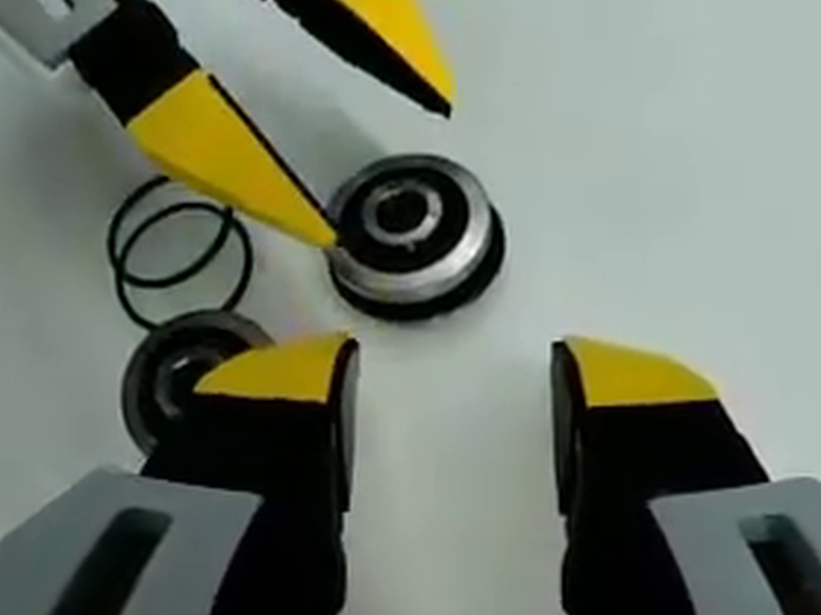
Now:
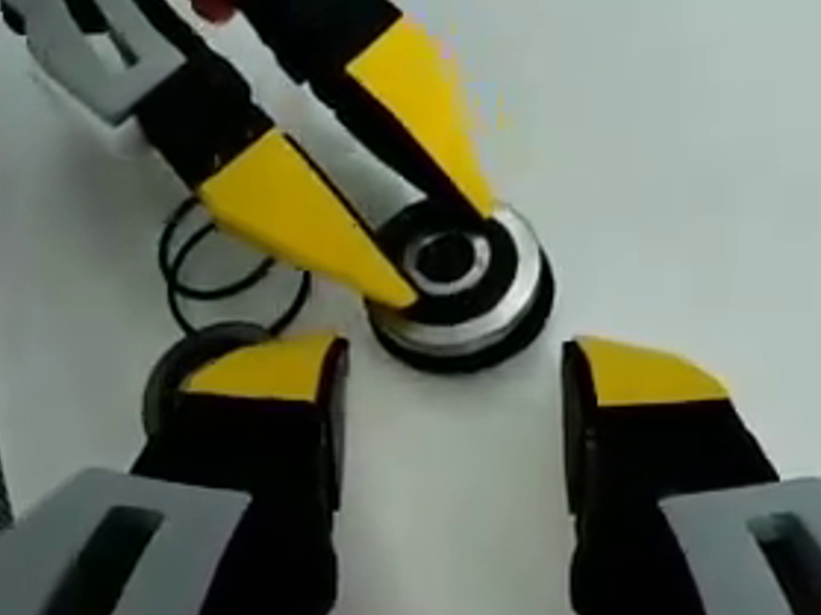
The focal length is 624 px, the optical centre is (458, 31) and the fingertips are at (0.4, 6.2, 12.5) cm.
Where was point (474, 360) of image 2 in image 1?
[423, 307]
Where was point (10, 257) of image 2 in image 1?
out of view
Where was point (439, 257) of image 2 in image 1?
[395, 210]
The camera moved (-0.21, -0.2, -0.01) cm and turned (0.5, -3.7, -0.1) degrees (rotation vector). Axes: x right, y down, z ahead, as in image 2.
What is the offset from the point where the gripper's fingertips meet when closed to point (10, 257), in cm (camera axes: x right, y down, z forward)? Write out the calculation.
In image 1: out of view, so can't triangulate
Depth by eye ≈ 16.6 cm
Right of the camera ≈ -15.6 cm
Down from the camera ≈ 7.9 cm
Offset = (right, down, depth) - fingertips = (-15.6, 7.9, 16.6) - (0.4, 6.2, 12.5) = (-16.0, 1.7, 4.1) cm
Would the fingertips close on that exact spot? no
